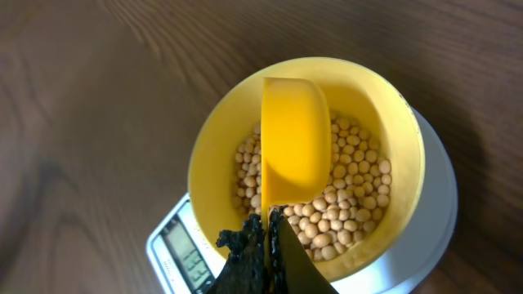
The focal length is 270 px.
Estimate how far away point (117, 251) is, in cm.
25.6
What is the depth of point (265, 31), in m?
0.30
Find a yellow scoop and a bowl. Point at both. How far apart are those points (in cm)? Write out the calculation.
Yellow scoop: pixel (295, 109), depth ~ 10.9 cm
Bowl: pixel (364, 98), depth ~ 14.3 cm
Difference in the image plane ~ 4.3 cm
Depth difference = 14.3 - 10.9 = 3.4 cm
Total distance = sqrt(difference in the image plane**2 + depth difference**2) = sqrt(4.3**2 + 3.4**2) = 5.5 cm
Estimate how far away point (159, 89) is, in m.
0.33
